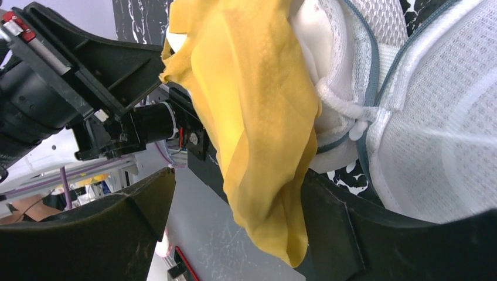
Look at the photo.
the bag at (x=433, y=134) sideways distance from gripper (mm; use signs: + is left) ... -123
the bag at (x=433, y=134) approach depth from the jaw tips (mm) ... 20
